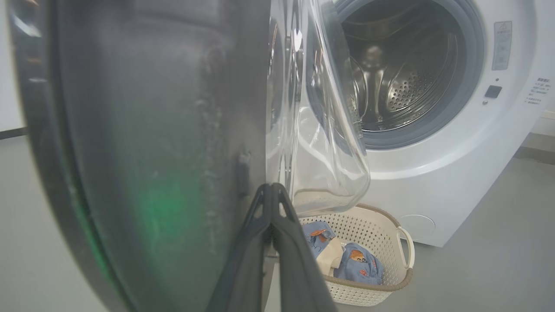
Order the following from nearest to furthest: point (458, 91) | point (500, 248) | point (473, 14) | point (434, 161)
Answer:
point (473, 14) → point (458, 91) → point (434, 161) → point (500, 248)

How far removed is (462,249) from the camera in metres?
0.617

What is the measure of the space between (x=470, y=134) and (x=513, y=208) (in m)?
0.640

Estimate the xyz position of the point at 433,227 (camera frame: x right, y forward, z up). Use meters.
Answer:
(0.427, 0.567, -0.206)

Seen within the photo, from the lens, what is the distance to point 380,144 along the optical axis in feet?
1.677

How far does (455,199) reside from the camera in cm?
50.4

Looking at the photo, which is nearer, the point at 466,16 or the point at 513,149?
the point at 466,16

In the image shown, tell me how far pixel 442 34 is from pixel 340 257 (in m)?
0.513

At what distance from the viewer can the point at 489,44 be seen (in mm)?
350

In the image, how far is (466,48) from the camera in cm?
36.3

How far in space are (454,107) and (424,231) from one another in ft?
1.161

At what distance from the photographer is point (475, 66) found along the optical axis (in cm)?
37.3

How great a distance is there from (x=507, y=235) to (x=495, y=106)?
0.555m

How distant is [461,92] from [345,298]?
48.0 cm

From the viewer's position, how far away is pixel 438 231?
0.567m

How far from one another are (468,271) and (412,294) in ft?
0.645

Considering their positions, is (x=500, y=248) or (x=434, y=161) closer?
(x=434, y=161)

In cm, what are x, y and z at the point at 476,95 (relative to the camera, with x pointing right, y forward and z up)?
(38.9, 39.8, 10.8)

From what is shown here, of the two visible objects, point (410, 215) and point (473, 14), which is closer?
point (473, 14)

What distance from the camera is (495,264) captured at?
1.879 feet

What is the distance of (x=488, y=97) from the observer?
39.1 centimetres

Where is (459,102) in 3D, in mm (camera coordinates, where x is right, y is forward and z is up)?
(363, 411, 98)

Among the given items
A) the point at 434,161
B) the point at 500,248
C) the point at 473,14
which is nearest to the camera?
the point at 473,14
